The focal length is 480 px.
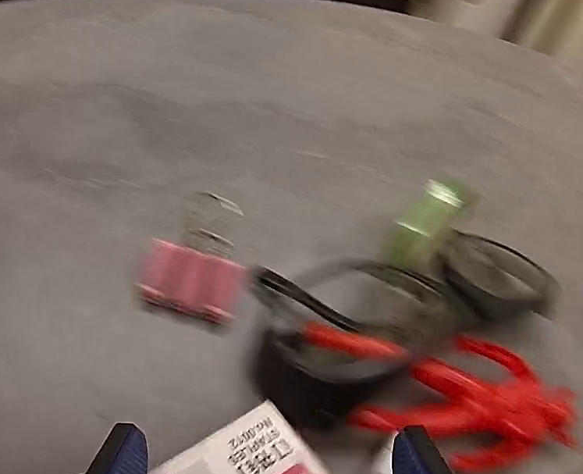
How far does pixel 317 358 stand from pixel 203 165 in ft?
0.381

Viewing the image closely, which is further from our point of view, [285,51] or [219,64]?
[285,51]

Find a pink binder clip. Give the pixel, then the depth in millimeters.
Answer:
(192, 290), 162 millimeters

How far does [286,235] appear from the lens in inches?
7.97

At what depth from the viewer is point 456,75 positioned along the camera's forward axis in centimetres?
38.4

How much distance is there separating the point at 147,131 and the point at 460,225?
165mm

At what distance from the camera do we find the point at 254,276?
0.598ft

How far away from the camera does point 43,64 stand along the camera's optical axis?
10.06 inches

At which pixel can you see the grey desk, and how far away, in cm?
[114,153], 21.3 cm

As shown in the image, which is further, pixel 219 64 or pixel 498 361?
pixel 219 64

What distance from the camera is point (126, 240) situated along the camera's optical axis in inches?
7.11

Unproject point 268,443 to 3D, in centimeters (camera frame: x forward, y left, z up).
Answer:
(11.9, 0.6, -5.5)

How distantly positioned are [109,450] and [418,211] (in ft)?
0.433

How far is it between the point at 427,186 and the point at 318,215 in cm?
7.5

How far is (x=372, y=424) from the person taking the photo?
0.145m

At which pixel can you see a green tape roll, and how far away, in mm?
(422, 231), 171 mm

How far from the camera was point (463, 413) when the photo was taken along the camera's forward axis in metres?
0.148

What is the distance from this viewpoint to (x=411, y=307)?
16.2cm

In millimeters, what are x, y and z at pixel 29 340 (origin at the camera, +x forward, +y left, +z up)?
(142, 89, -33)
